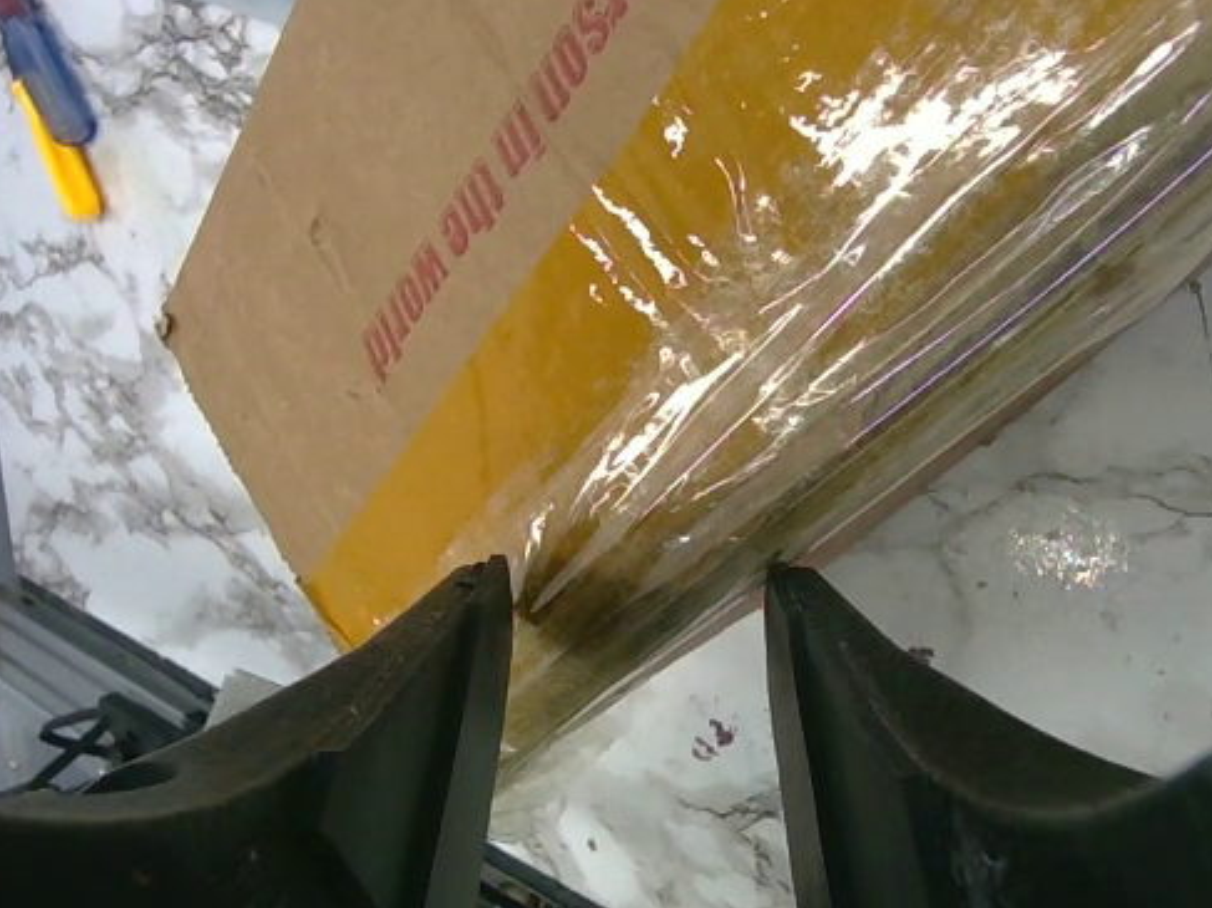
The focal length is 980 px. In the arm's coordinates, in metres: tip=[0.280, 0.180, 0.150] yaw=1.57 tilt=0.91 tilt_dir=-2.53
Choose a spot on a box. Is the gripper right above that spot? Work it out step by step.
Box: pixel (673, 192)
Spot straight below the gripper: (639, 587)
Gap right in the image ≈ 0.017 m
Gap up in the image ≈ 0.056 m
Image right, in the arm's axes = (cos(yaw), sin(yaw)) = (cos(1.57), sin(1.57)) = (0.001, 1.000)
Image up, in the arm's axes = (-sin(yaw), cos(yaw)) = (-1.000, 0.001)
Move = gap right · image right + gap up · image up = 0.017 · (0.001, 1.000) + 0.056 · (-1.000, 0.001) = (-0.056, 0.017) m
Goal = tip + move = (0.280, 0.180) + (-0.056, 0.017) = (0.224, 0.197) m
Length of the move = √((-0.056)² + 0.017²) = 0.059 m
Lined up (within 0.02 m)? 0.059 ≥ 0.02, so no
